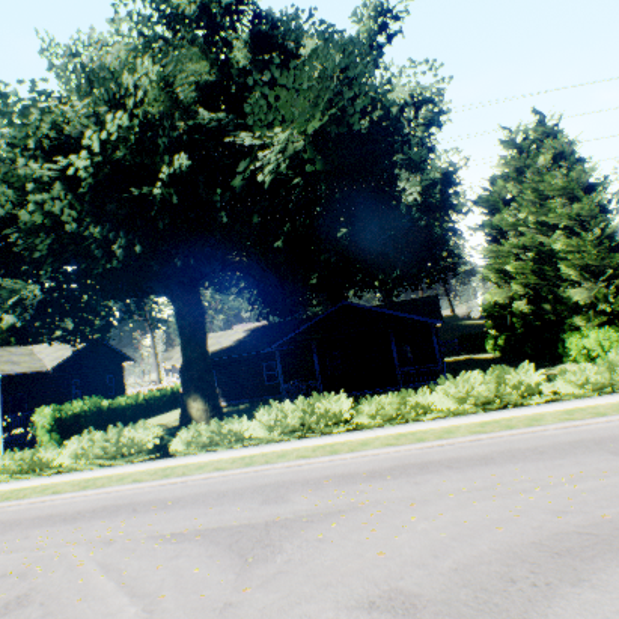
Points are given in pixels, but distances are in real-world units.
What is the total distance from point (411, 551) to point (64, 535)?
831 centimetres

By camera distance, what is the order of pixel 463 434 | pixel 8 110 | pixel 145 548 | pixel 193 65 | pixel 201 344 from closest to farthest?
pixel 145 548
pixel 463 434
pixel 8 110
pixel 193 65
pixel 201 344

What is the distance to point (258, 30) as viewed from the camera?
66.6ft

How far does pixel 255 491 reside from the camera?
42.1ft

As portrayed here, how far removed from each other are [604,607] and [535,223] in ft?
103

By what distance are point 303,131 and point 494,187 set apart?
31.3m

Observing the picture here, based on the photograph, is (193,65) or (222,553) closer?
(222,553)

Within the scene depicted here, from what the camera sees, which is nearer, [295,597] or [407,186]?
[295,597]

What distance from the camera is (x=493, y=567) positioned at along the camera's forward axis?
708cm

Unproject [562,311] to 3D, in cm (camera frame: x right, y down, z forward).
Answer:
(1555, -6, 2973)

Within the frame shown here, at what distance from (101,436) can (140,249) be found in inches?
303

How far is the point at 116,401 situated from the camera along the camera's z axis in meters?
34.4

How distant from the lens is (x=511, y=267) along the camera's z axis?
38.6 m

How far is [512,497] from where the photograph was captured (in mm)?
9490

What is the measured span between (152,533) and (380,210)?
638 inches

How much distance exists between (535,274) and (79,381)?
112 feet

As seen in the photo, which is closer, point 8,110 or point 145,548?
point 145,548

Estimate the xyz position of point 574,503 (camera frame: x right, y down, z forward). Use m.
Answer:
(4.59, 3.30, 8.74)

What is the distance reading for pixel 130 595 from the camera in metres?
8.07

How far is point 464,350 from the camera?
191 feet

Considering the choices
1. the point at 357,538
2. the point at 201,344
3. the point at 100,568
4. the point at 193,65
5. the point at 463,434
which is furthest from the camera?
the point at 201,344

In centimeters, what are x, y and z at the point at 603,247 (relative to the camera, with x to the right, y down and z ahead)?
(1721, -374, 2793)

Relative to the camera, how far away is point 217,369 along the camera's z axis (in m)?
38.3
